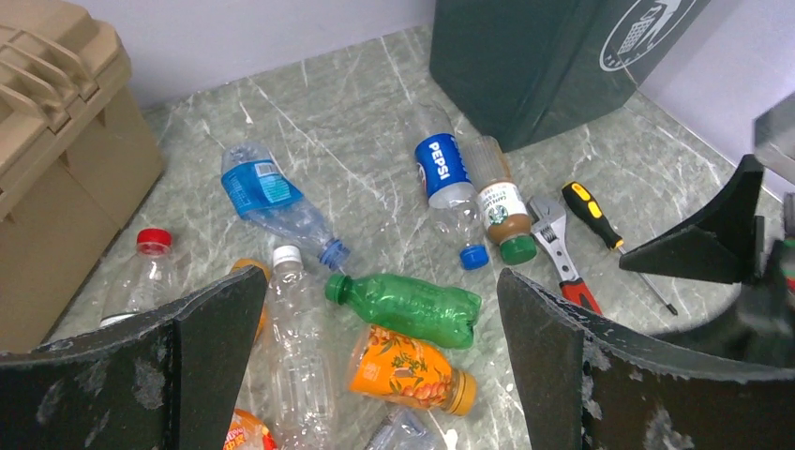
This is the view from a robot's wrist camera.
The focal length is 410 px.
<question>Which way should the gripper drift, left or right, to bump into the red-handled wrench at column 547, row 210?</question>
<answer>Right.</answer>
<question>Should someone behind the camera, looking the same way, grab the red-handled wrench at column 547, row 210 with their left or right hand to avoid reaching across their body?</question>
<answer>Right.</answer>
